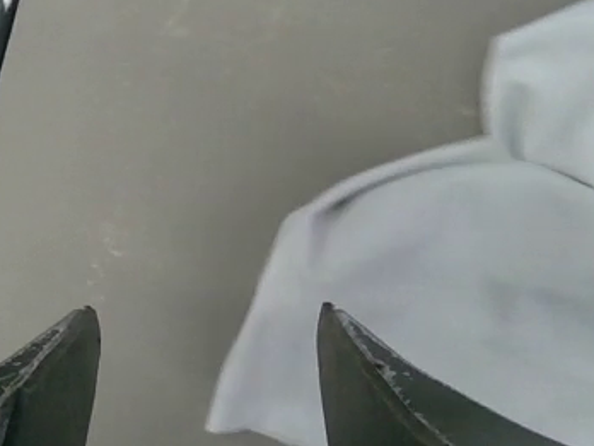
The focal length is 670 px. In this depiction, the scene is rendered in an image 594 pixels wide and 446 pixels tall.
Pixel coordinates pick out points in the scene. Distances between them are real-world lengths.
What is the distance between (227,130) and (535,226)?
0.296 ft

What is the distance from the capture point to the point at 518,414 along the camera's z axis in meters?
0.204

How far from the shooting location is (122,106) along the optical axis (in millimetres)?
185

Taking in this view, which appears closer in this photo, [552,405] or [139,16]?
[139,16]

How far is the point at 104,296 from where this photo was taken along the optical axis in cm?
19.2

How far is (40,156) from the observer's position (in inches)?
7.31

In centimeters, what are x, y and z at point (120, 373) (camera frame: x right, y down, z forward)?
(-5.3, 4.5, 19.6)

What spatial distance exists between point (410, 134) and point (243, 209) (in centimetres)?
5.1

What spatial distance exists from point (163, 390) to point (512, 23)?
0.143 m

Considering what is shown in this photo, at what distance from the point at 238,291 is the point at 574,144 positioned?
0.102 metres

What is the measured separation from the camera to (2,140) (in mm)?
184

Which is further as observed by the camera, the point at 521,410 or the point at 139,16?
the point at 521,410

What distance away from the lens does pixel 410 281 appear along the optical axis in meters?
0.196

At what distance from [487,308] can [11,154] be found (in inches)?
5.67

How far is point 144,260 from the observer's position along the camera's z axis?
0.628 feet

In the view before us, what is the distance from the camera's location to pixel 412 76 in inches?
7.41

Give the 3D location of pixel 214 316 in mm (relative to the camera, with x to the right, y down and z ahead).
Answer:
(-25, 28, 195)

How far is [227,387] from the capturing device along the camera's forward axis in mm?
198

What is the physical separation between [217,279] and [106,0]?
8.4 cm

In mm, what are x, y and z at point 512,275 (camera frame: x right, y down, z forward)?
(61, 15, 197)
